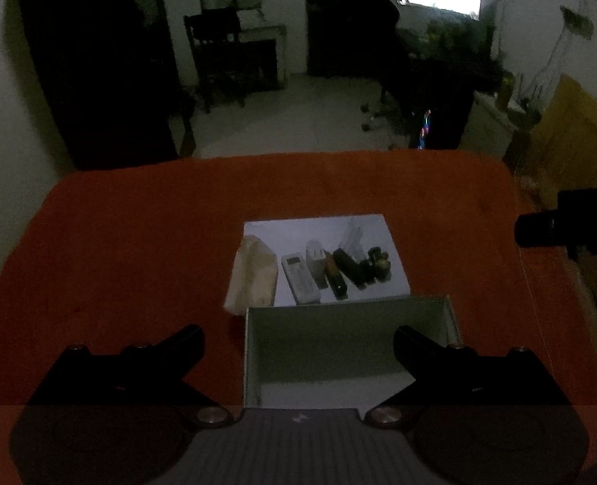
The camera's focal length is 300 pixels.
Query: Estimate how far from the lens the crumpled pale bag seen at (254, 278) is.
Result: 55.4 cm
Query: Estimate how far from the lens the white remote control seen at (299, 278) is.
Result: 58.5 cm
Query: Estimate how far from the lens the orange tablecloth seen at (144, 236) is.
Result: 73.1 cm
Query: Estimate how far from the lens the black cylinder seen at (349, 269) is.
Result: 60.3 cm
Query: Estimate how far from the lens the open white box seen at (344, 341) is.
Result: 53.4 cm
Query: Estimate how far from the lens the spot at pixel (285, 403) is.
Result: 46.1 cm
